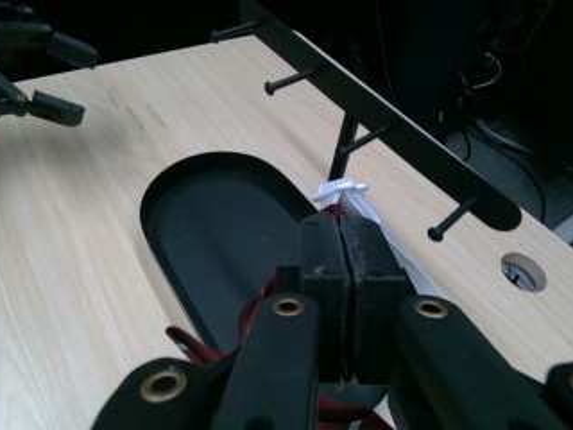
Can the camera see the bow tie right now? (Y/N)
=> N.
